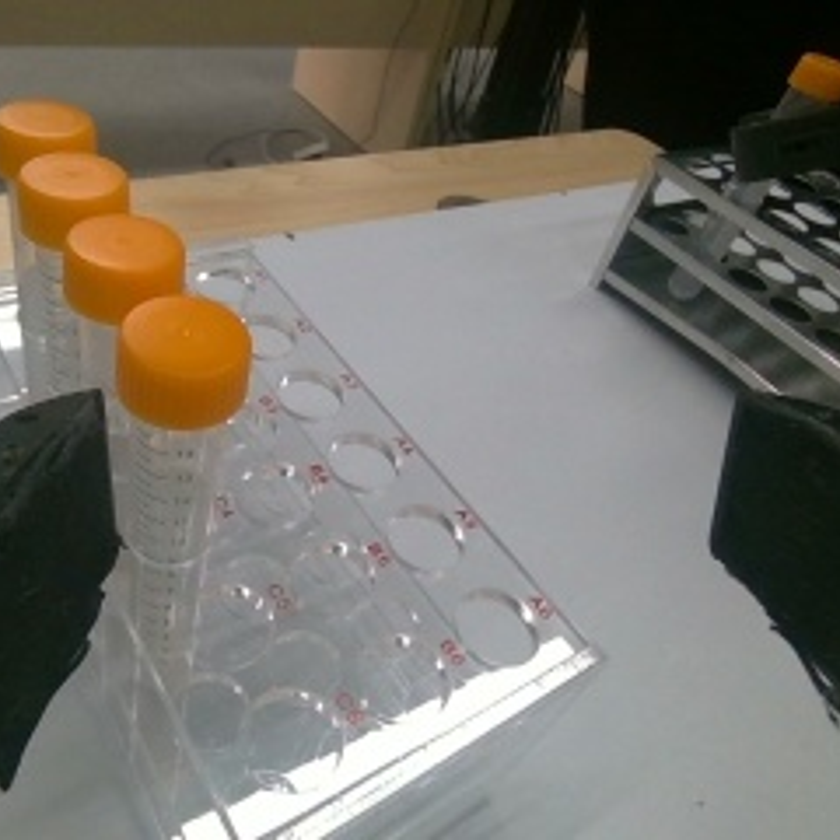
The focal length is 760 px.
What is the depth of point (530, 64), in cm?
141.9
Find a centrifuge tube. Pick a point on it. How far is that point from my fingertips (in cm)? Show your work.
Where the fingertips would meet: at (404, 462), depth ≈ 11.2 cm
Centrifuge tube: at (183, 369), depth ≈ 11.1 cm
Ahead = object depth - fingertip depth = 11.1 - 11.2 = -0.1 cm
Right of the fingertips ≈ -3.2 cm
Down from the fingertips ≈ -1.4 cm
Distance = sqrt(ahead^2 + right^2 + down^2) = sqrt((-0.1)^2 + (-3.2)^2 + (-1.4)^2) = 3.5 cm
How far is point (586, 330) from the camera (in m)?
0.365
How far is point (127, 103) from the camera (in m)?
1.997
